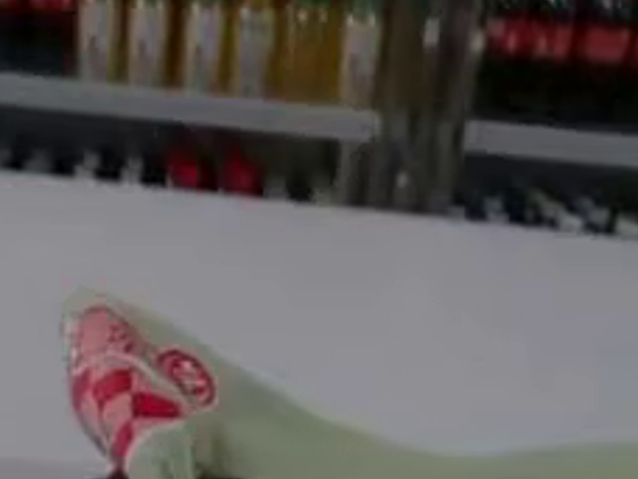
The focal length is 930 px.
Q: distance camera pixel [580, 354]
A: 0.467 m, roughly.
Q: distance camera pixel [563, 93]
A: 1.395 m, roughly.
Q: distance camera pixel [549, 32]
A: 1.345 m, roughly.
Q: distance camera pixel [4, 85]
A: 1.207 m, roughly.
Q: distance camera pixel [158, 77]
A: 1.264 m, roughly.
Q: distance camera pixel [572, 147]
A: 1.366 m, roughly.
